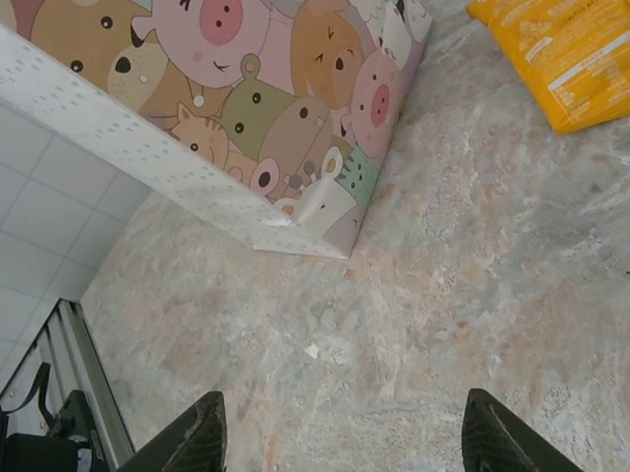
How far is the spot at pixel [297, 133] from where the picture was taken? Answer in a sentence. From the viewpoint of this photo, the spot at pixel [297, 133] is 263 mm away.
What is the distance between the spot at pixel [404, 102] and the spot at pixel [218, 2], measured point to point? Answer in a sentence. distance from the spot at pixel [404, 102] to the spot at pixel [218, 2] is roughly 167 mm
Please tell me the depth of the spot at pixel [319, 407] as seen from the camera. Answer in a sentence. In camera coordinates, the spot at pixel [319, 407] has a depth of 279 mm.
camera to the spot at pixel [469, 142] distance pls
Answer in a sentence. The distance from the camera to the spot at pixel [469, 142] comes out to 289 mm.
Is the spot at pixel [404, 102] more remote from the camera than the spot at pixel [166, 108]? Yep.
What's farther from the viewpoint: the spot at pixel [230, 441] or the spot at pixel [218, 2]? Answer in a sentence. Out of the spot at pixel [230, 441] and the spot at pixel [218, 2], the one further from the camera is the spot at pixel [230, 441].
